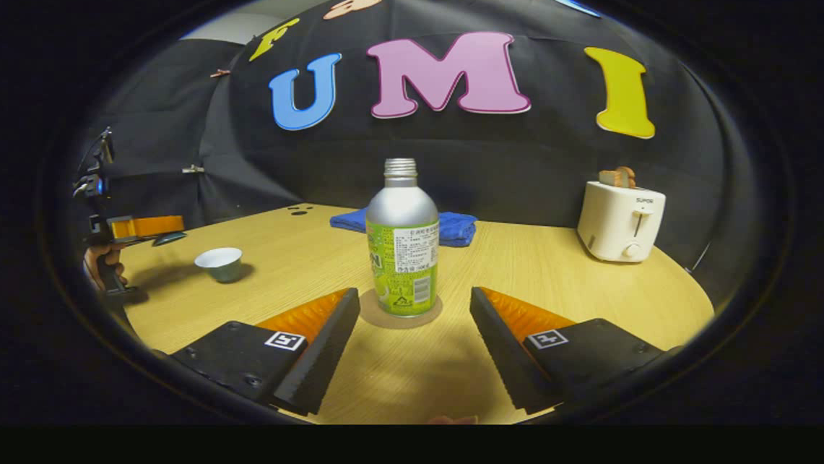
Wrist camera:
To be placed on the blue towel at (456, 224), does the round brown coaster at (372, 314) have to go down or up in the frame?
Up
Imagine the robot picked up the blue towel at (456, 224) and placed it at the round brown coaster at (372, 314). Would it have moved the object closer to the camera or farther from the camera?
Closer
Which direction in the image, down or up, should the silver bottle be moved toward the round brown coaster at (372, 314)?
Down
In this wrist-camera image, is the silver bottle farther from the camera than the blue towel at (456, 224) or closer to it?
Closer
Can you tell me if the silver bottle is too wide for a gripper that opens to 1 inch?
Yes
